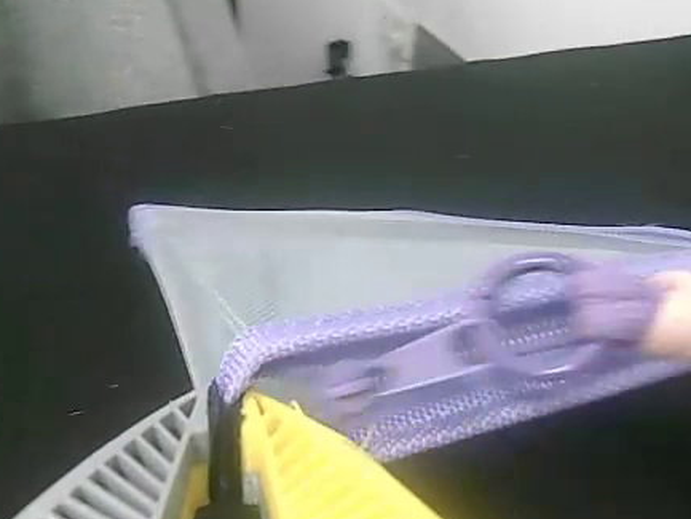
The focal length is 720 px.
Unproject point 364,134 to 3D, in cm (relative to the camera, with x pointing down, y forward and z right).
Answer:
(-7.4, 43.6, 1.1)

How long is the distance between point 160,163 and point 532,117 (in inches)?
8.90

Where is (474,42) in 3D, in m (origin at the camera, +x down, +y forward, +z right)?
(-0.356, 1.232, 0.211)

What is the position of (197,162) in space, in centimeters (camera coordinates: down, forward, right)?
(-5.5, 40.7, -8.4)

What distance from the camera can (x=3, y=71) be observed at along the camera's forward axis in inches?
19.86

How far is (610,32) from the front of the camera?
3.254ft

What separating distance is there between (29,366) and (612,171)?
0.313m

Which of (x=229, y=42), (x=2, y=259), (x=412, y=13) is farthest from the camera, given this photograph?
(x=412, y=13)

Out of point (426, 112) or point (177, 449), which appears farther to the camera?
point (426, 112)

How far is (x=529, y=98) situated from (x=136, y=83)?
28.6 centimetres

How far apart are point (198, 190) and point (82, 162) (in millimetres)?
74

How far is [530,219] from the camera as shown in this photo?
1.225 feet

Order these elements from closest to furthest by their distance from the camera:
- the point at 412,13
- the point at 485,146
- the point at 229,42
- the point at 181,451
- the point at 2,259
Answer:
the point at 181,451 < the point at 2,259 < the point at 485,146 < the point at 229,42 < the point at 412,13

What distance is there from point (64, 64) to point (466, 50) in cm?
86.0

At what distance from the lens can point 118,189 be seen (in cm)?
38.1

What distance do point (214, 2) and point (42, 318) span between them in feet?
1.345

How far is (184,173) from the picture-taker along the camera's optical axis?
39.7 cm

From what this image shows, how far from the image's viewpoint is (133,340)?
293 millimetres

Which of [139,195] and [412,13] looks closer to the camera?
[139,195]

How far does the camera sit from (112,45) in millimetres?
529

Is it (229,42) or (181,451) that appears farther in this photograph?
(229,42)

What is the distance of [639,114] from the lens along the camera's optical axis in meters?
0.462

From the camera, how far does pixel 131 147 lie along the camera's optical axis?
415 mm
